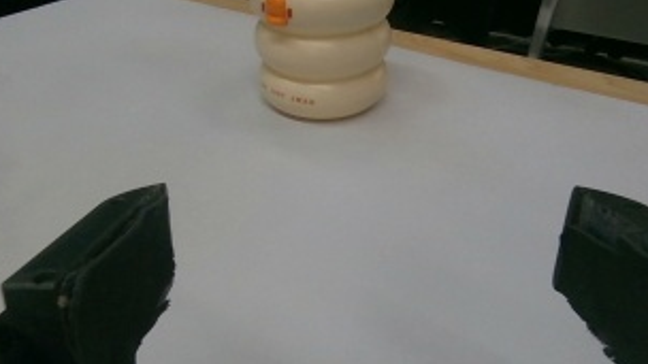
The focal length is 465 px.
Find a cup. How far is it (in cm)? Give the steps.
Position in the image: (323, 35)
Endpoints: (256, 38), (391, 38)
Size in the image = 391 - 256 = 135 px
True size ~ 9.6 cm
Depth = focal length * true size / size in the image = 465 * 9.6 / 135 = 33.1 cm
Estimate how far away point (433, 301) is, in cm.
21.7
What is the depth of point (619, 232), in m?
0.075
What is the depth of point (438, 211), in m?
0.267
